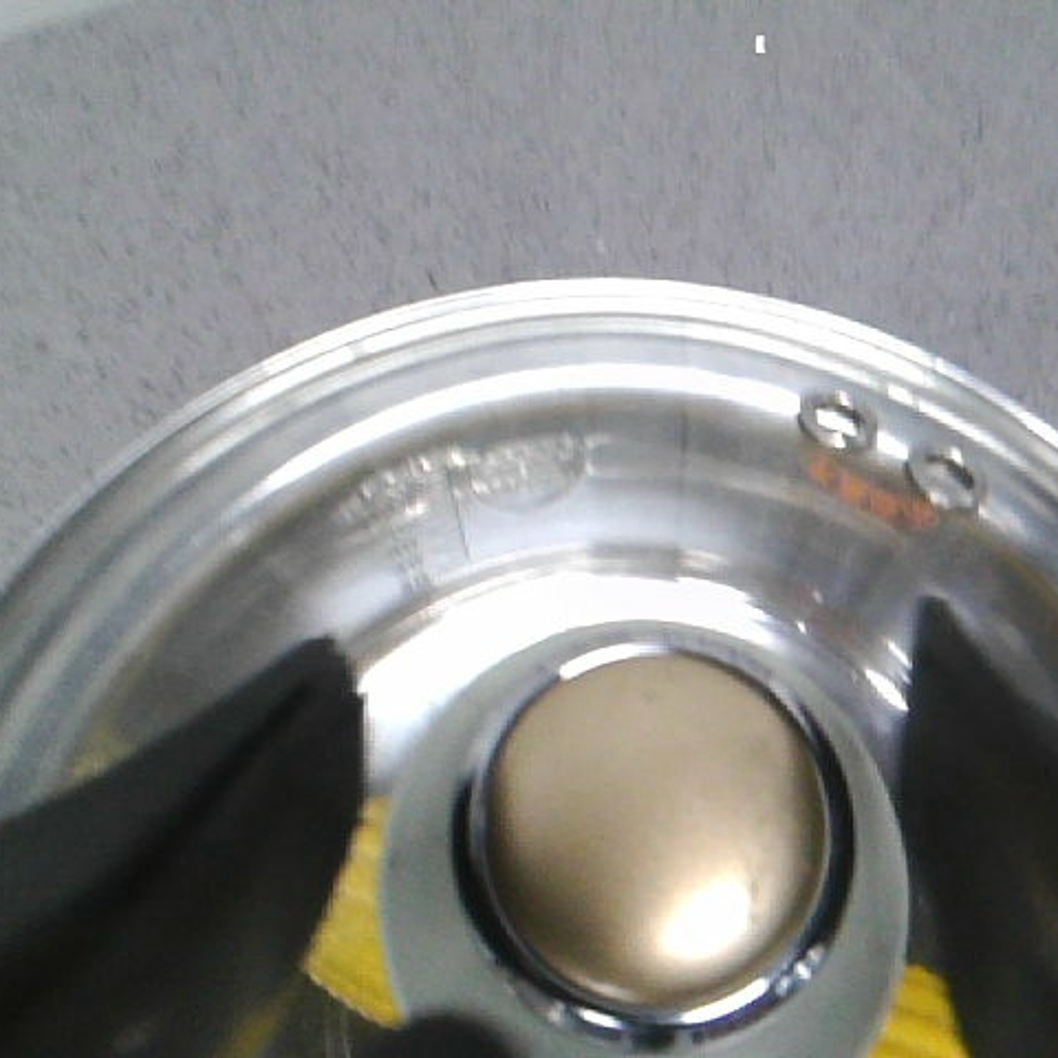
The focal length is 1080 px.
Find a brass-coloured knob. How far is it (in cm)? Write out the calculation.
Position in the image: (653, 847)
Edges: (655, 655), (655, 1010)
Apparent span = 1010 − 655 = 355 px
True span ≈ 3.8 cm
Distance from the camera = focal length × true span ÷ apparent span = 1080 × 3.8 ÷ 355 = 11.6 cm
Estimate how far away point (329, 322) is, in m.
0.40
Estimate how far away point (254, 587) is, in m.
0.21
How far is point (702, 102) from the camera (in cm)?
46.7
